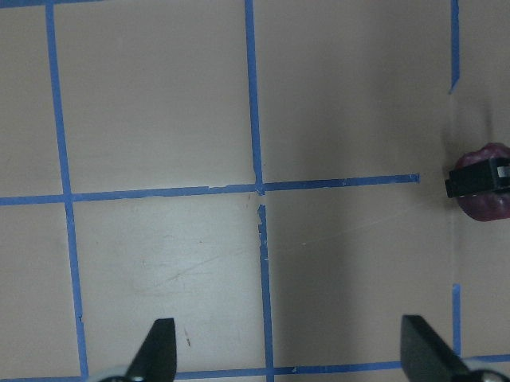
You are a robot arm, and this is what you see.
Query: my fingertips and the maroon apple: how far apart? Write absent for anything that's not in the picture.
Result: 337 mm
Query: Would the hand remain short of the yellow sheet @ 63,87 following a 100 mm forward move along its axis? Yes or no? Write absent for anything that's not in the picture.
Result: absent
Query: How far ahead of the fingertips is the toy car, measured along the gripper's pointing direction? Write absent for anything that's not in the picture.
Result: absent
